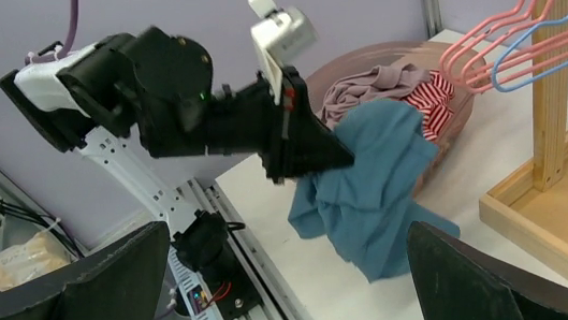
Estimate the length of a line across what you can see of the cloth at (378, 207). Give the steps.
Real size ~ 15.7 cm
Opposite edges: (344, 258), (425, 140)
Size in the image = sqrt((425 - 344)**2 + (258 - 140)**2) = 143 px
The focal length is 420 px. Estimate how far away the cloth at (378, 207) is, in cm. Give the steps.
Depth = focal length * real size / size in the image = 420 * 15.7 / 143 = 46.1 cm
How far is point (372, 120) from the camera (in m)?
0.438
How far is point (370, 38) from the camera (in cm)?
103.9
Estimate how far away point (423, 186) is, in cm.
73.2
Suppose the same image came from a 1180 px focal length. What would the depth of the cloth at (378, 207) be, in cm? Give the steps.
Depth = focal length * real size / size in the image = 1180 * 15.7 / 143 = 129.6 cm
